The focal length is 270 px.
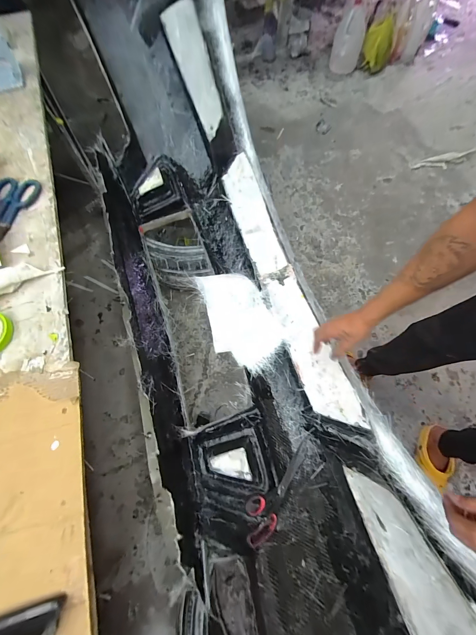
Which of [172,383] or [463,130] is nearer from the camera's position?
[172,383]

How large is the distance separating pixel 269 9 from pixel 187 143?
67.43 inches

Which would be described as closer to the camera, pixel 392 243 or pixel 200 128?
pixel 200 128

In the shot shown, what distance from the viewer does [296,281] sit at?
0.796 metres

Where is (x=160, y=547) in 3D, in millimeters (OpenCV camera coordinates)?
(-234, 697, 813)

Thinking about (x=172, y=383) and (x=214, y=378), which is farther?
(x=214, y=378)

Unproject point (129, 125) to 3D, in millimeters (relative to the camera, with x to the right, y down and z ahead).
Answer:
(-351, -621, 867)

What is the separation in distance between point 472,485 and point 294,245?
42.09 inches

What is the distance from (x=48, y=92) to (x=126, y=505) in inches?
54.21

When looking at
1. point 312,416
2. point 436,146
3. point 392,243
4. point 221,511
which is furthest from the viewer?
point 436,146

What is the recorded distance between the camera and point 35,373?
0.469m

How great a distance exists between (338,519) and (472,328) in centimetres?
46.0

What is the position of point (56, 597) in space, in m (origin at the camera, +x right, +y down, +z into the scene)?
(-0.238, 0.367, 0.351)

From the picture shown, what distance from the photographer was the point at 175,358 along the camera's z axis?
793 mm

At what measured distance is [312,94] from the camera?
1.653m

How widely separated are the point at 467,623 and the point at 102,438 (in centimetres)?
95.1

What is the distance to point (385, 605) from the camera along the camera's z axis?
1.389 feet

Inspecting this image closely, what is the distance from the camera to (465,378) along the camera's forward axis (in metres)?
0.993

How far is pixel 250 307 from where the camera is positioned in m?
0.767

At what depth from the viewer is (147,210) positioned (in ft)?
2.935

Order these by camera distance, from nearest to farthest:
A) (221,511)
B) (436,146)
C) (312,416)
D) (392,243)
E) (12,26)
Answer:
(221,511) → (312,416) → (12,26) → (392,243) → (436,146)

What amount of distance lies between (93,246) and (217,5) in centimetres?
96.2

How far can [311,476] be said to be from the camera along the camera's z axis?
62.9 cm
